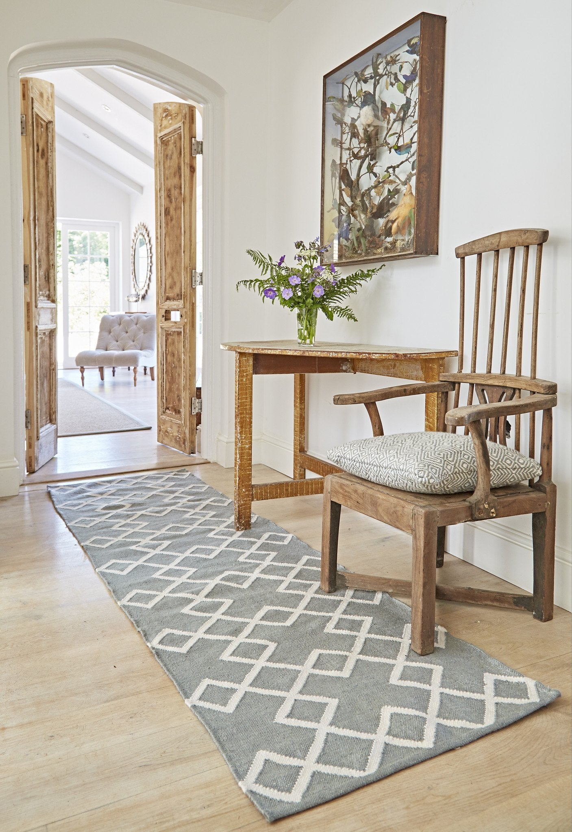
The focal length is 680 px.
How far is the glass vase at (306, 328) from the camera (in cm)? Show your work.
Edges: (307, 308), (307, 345)
Physical span ~ 16.3 cm
Apparent span = 345 - 308 = 37 px
Distance = focal length * physical span / apparent span = 680 * 16.3 / 37 = 299.6 cm
